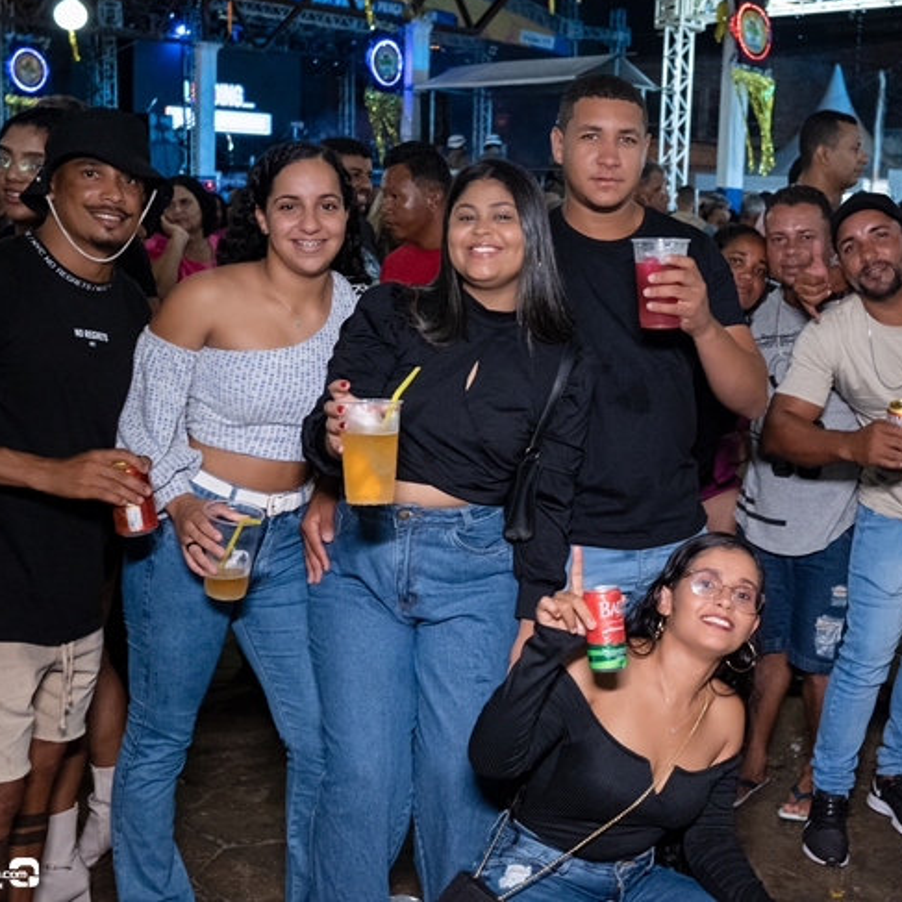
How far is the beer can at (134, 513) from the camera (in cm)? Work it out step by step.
Endpoints: (121, 461), (135, 537)
Actual size ≈ 12.9 cm
Size in the image = √((135 − 121)² + (537 − 461)²) = 77 px
Focal length ≈ 1370 px
Distance from the camera = focal length × actual size ÷ size in the image = 1370 × 12.9 ÷ 77 = 229.5 cm
